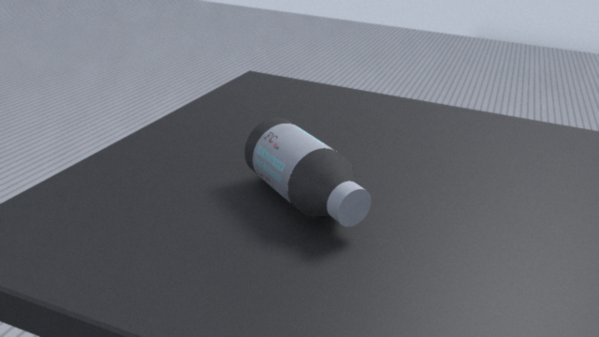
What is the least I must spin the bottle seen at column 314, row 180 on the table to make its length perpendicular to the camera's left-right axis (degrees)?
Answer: 34
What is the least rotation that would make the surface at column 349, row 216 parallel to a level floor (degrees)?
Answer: 90
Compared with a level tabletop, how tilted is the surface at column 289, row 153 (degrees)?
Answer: 40
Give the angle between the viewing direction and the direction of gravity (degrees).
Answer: 64
